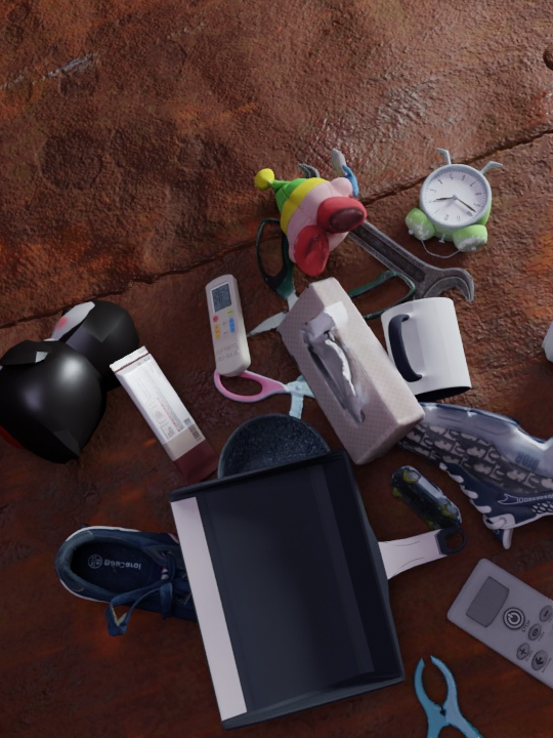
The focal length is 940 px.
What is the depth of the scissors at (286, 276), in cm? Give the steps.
Opposite edges: (263, 280), (412, 281)
Real span across the line of sight ~ 17.0 cm
Span in the image = sqrt((412 - 263)**2 + (281 - 280)**2) = 149 px
Depth = focal length * real span / span in the image = 940 * 17.0 / 149 = 107.2 cm
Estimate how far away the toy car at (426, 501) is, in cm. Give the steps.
Opposite edges: (394, 471), (459, 528)
Real span across the line of sight ~ 9.2 cm
Span in the image = sqrt((459 - 394)**2 + (528 - 471)**2) = 86 px
Depth = focal length * real span / span in the image = 940 * 9.2 / 86 = 100.6 cm
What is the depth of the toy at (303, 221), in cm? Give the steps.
Opposite edges: (264, 168), (317, 277)
Real span across the line of sight ~ 13.6 cm
Span in the image = sqrt((317 - 264)**2 + (277 - 168)**2) = 121 px
Depth = focal length * real span / span in the image = 940 * 13.6 / 121 = 105.7 cm
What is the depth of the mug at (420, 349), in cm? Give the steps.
Opposite edges: (413, 299), (436, 400)
Real span across the line of sight ~ 10.9 cm
Span in the image = sqrt((436 - 413)**2 + (400 - 299)**2) = 104 px
Depth = focal length * real span / span in the image = 940 * 10.9 / 104 = 98.5 cm
